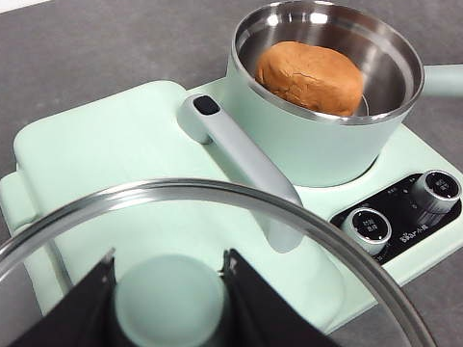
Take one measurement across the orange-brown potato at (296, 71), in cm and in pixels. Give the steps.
Actual size ~ 9.2 cm
Opposite edges: (257, 59), (362, 92)
Size in the image = sqrt((362 - 257)**2 + (92 - 59)**2) = 110 px
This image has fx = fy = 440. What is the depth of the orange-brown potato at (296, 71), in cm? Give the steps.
Distance from the camera = focal length * actual size / size in the image = 440 * 9.2 / 110 = 36.8 cm
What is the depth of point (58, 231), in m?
0.171
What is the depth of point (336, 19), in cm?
41.3
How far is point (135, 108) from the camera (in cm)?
39.5
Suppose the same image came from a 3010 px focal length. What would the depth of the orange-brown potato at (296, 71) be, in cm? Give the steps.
Distance from the camera = focal length * actual size / size in the image = 3010 * 9.2 / 110 = 251.7 cm
